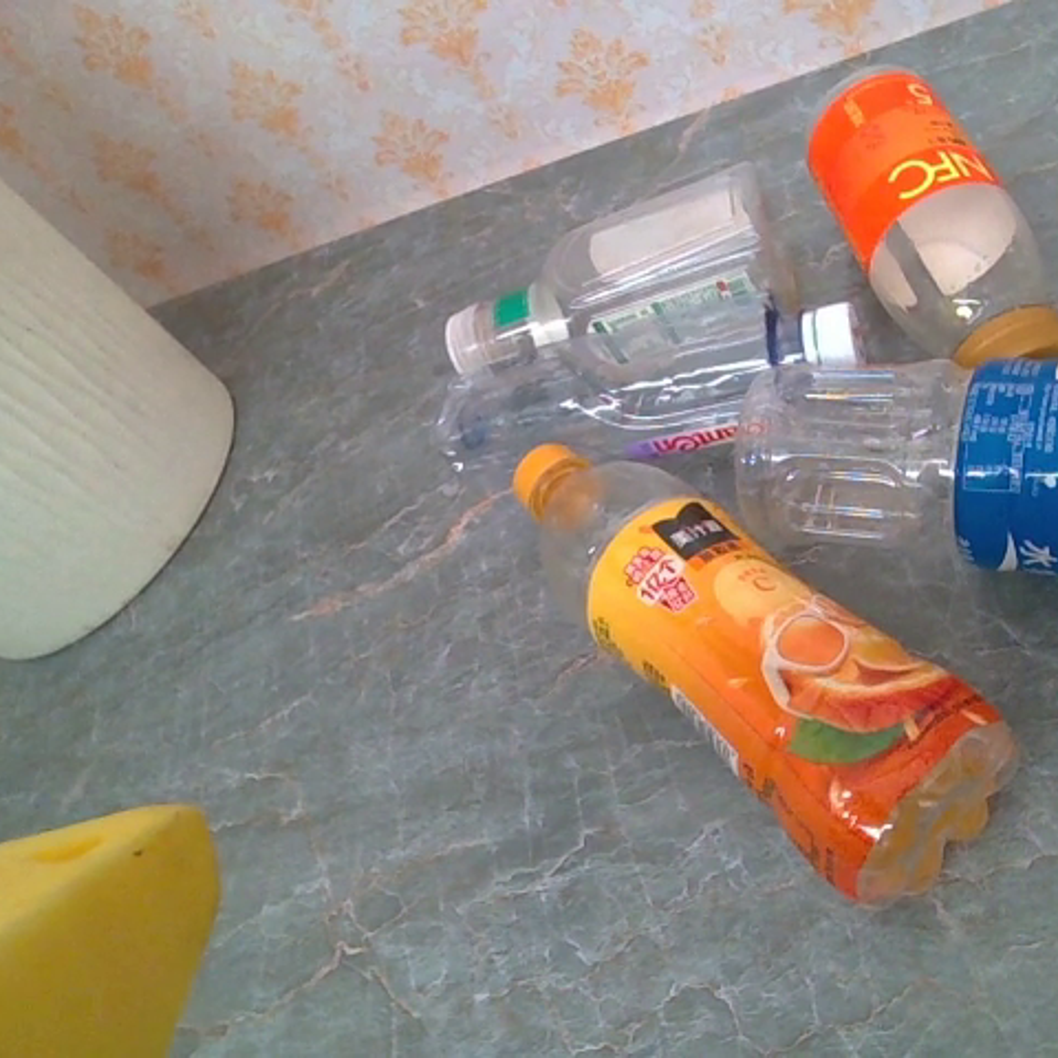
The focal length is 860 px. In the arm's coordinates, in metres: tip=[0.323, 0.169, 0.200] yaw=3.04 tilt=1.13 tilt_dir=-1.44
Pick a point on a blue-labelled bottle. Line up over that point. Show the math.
Blue-labelled bottle: at (1010, 463)
Where the gripper would land: (949, 1016)
Error right in the image ≈ 0.054 m
Error up in the image ≈ 0.125 m
Image right, in the arm's axes = (cos(yaw), sin(yaw)) = (cos(3.04), sin(3.04)) = (-0.995, 0.101)
Image up, in the arm's axes = (-sin(yaw), cos(yaw)) = (-0.101, -0.995)
Move = error right * image right + error up * image up = 0.054 * (-0.995, 0.101) + 0.125 * (-0.101, -0.995) = (-0.066, -0.119) m
Goal = tip + move = (0.323, 0.169) + (-0.066, -0.119) = (0.257, 0.050) m
Distance to move = sqrt((-0.066)^2 + (-0.119)^2) = 0.136 m
Lined up to begin with (within 0.02 m)? 0.136 >= 0.02, so no
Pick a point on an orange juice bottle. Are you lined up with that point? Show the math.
Orange juice bottle: at (776, 682)
Where the gripper would land: (949, 1016)
Error right in the image ≈ -0.019 m
Error up in the image ≈ 0.074 m
Image right, in the arm's axes = (cos(yaw), sin(yaw)) = (cos(3.04), sin(3.04)) = (-0.995, 0.101)
Image up, in the arm's axes = (-sin(yaw), cos(yaw)) = (-0.101, -0.995)
Move = error right * image right + error up * image up = -0.019 * (-0.995, 0.101) + 0.074 * (-0.101, -0.995) = (0.011, -0.076) m
Goal = tip + move = (0.323, 0.169) + (0.011, -0.076) = (0.334, 0.093) m
Distance to move = sqrt(0.011^2 + (-0.076)^2) = 0.077 m
Lined up (within 0.02 m)? 0.077 >= 0.02, so no
